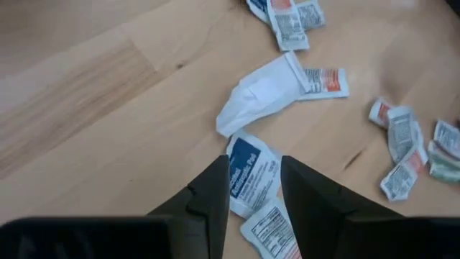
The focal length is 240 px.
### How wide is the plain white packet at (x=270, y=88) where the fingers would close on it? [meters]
0.032 meters

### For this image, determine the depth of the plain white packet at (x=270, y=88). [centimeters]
17.7 centimeters

